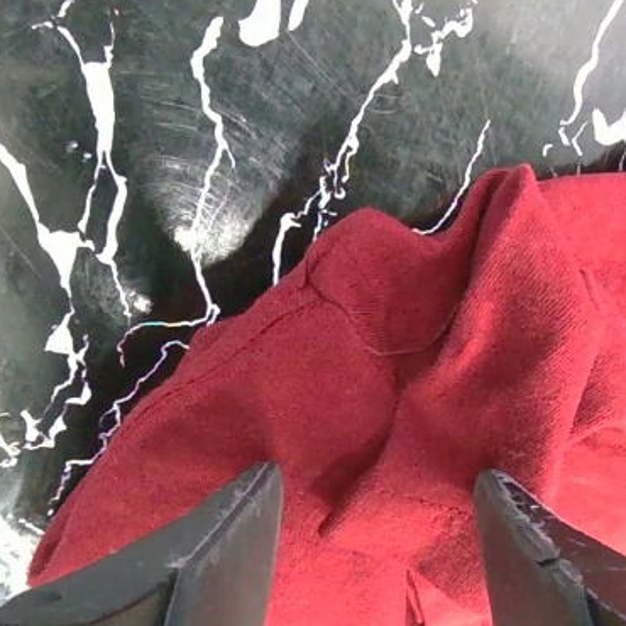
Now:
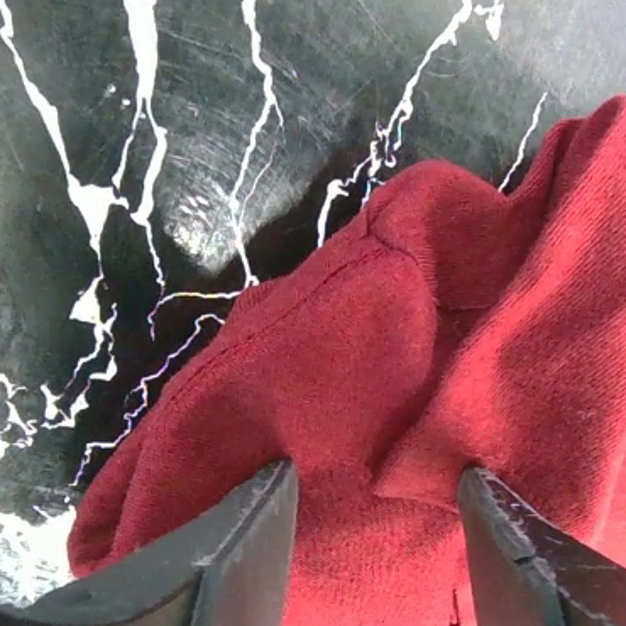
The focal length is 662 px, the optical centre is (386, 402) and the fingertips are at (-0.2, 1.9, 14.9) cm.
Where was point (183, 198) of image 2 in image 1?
[145, 238]
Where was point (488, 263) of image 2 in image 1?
[419, 311]
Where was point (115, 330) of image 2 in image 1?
[88, 359]
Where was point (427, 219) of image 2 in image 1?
[359, 272]
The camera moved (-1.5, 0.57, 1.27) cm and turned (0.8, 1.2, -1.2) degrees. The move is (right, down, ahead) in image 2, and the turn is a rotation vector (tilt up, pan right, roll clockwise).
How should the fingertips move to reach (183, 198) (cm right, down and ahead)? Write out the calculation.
In image 1: (145, 238)
Lens distortion: small
Corrected for the turn = (145, 238) rotated by (-0.8, -1.2, 1.2) degrees = (133, 241)
Parallax in x = 133 - 183 = -50 px
Pixels from centre = 133 - 386 = -253 px
Depth = (focal length * move right - pixels from centre * move ahead) / parallax = (662 * (-1.5) - (-253) * 1.27) / (-50) = (-993 - (-321.31)) / (-50) = -671.69 / (-50) = 13.4 cm
Right of the camera = (x - centre x) * depth / focal length = (183 - 386) * 13.4 / 662 = -4.1 cm
Down from the camera = (y - centre y) * depth / focal length = (198 - 402) * 13.4 / 662 = -4.1 cm
From the fingertips = (right, down, depth) - fingertips = (-4.1, -4.1, 13.4) - (-0.2, 1.9, 14.9) = (-3.9, -6.0, -1.5) cm
Between the fingers? no
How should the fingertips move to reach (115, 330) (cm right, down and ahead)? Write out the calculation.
In image 1: (88, 359)
Lens distortion: small
Corrected for the turn = (88, 359) rotated by (-0.8, -1.2, 1.2) degrees = (72, 361)
Parallax in x = 72 - 115 = -43 px
Pixels from centre = 72 - 386 = -314 px
Depth = (focal length * move right - pixels from centre * move ahead) / parallax = (662 * (-1.5) - (-314) * 1.27) / (-43) = (-993 - (-398.78)) / (-43) = -594.22 / (-43) = 13.8 cm
Right of the camera = (x - centre x) * depth / focal length = (115 - 386) * 13.8 / 662 = -5.6 cm
Down from the camera = (y - centre y) * depth / focal length = (330 - 402) * 13.8 / 662 = -1.5 cm
From the fingertips = (right, down, depth) - fingertips = (-5.6, -1.5, 13.8) - (-0.2, 1.9, 14.9) = (-5.4, -3.4, -1.1) cm
Between the fingers? no
